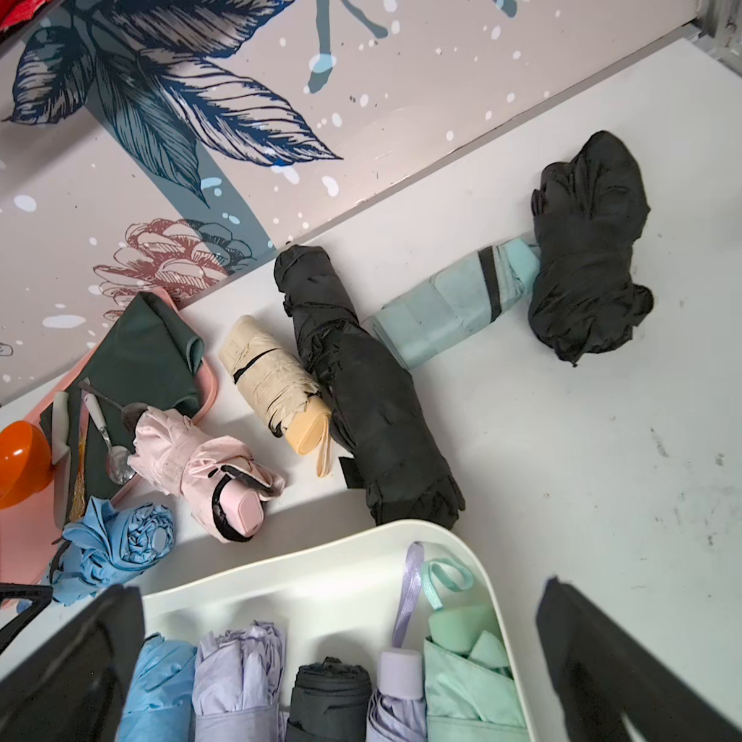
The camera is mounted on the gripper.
To open up space between the gripper and the cream umbrella @ x=266, y=375, which way should the gripper move sideways?

right

Can you tell if the pale pink umbrella @ x=190, y=462 is to the right of your hand?

no

